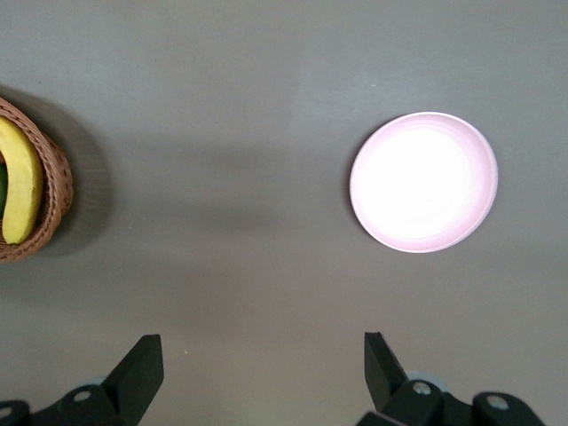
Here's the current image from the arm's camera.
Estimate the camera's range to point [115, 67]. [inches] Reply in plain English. 19.2 in.
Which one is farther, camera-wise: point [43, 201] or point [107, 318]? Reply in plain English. Point [107, 318], it's more distant.
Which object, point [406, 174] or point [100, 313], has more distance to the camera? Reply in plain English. Point [100, 313] is deeper.
